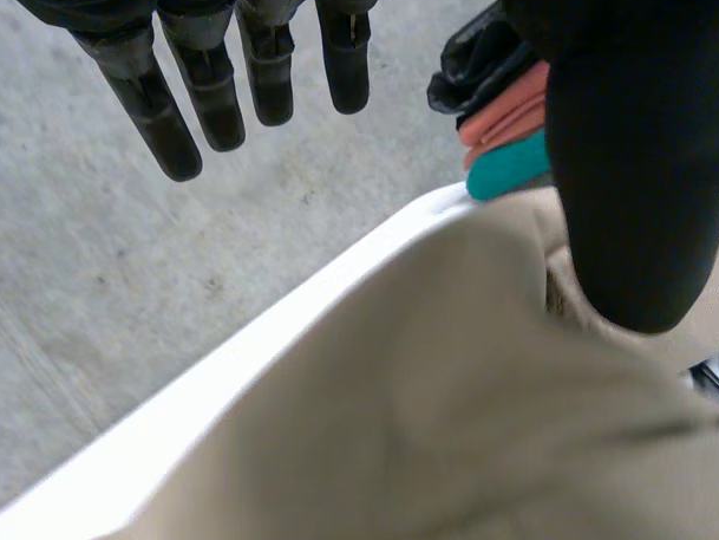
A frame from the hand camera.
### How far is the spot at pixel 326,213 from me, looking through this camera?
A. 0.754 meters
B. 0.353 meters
A

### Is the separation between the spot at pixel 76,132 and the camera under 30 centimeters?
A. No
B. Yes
A

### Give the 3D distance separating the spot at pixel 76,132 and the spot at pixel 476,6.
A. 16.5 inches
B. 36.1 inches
B

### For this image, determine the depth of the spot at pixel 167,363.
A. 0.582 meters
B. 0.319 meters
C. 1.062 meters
A

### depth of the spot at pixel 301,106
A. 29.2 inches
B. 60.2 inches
A

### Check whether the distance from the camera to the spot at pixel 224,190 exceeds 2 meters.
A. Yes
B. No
B

